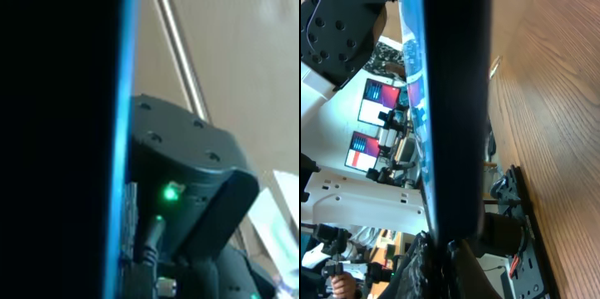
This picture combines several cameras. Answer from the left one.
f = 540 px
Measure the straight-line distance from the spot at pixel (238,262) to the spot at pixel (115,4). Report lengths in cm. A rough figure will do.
Roughly 28 cm in a straight line.
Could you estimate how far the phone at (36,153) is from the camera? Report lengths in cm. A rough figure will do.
Close to 5 cm.
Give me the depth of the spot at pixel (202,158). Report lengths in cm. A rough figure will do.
About 23 cm.
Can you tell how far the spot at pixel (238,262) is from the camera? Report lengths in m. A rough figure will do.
About 0.31 m from the camera.
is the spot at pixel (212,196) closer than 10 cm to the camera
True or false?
false
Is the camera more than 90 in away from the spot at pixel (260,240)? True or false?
false
